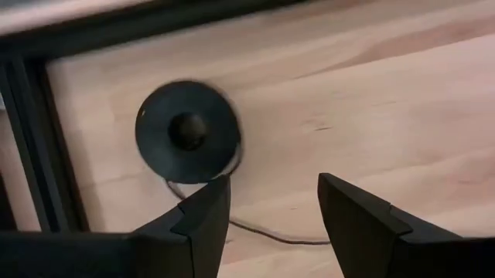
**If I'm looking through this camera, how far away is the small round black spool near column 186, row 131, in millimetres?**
The camera is 182 millimetres from the small round black spool near column 186, row 131.

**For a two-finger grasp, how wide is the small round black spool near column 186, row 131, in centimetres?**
7.1 centimetres or so.

